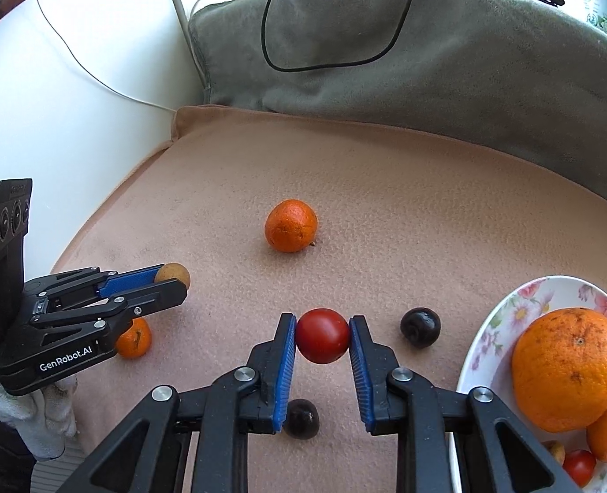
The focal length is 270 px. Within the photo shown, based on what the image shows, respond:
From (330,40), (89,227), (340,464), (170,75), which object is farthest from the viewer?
(170,75)

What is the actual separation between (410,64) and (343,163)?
124 millimetres

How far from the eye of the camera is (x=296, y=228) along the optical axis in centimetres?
19.2

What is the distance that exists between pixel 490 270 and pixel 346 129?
22.3 centimetres

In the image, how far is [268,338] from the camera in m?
0.171

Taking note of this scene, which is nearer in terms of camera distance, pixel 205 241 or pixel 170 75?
pixel 205 241

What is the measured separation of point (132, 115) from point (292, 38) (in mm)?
264

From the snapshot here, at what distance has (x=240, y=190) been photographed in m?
0.274

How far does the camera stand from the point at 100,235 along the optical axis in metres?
0.291

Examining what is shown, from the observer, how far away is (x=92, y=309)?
116mm

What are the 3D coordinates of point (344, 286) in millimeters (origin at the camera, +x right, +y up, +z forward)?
(28, -27, 185)

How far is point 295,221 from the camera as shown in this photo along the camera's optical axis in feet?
0.629

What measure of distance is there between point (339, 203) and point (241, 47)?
273 mm

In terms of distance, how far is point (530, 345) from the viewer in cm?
9.6

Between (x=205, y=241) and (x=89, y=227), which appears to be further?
(x=89, y=227)

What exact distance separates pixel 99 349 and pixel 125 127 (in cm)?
36.0

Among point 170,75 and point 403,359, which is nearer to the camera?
point 403,359

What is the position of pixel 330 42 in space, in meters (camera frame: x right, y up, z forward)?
(0.025, 0.215, 0.227)

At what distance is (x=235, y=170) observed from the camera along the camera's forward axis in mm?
299

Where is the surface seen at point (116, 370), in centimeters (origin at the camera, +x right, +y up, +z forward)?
(-15.8, -10.1, 16.9)

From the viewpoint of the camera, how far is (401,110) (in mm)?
240

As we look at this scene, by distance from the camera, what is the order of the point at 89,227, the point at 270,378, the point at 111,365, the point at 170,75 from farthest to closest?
the point at 170,75, the point at 89,227, the point at 111,365, the point at 270,378

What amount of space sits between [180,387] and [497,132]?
34.9cm
